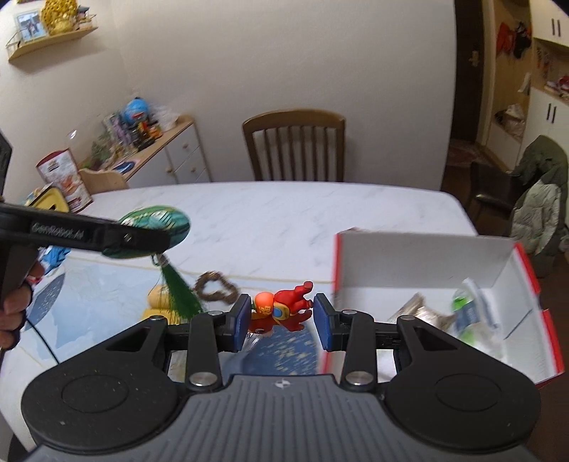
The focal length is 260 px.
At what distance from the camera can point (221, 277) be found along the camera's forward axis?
43.8 centimetres

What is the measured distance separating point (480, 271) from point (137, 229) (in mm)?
437

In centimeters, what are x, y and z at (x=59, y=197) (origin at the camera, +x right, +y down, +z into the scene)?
(-73.9, -13.5, 65.1)

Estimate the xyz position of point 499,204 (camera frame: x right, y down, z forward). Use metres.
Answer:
(1.060, -0.162, 0.973)

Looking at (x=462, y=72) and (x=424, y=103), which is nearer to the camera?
(x=424, y=103)

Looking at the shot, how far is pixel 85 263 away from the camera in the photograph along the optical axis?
20.72 inches

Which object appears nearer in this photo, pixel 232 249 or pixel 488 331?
pixel 488 331

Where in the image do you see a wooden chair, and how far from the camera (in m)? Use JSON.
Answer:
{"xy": [295, 146], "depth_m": 1.174}

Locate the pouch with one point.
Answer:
[152, 227]

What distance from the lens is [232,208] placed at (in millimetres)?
597

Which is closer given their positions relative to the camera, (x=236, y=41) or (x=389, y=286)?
(x=389, y=286)

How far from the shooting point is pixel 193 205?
2.076 ft

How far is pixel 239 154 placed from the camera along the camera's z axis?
4.373 ft

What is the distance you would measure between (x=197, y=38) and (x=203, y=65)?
145 mm

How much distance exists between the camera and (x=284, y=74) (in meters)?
1.022

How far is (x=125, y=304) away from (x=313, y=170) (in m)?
0.998

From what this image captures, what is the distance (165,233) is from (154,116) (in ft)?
4.035

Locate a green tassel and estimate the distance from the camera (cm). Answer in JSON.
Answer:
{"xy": [177, 291], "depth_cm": 20.8}

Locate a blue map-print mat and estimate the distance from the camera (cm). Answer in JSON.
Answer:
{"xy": [89, 302], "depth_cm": 43.2}

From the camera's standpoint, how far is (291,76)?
3.357ft

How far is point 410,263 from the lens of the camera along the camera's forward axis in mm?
344

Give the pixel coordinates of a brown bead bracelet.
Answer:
(215, 285)
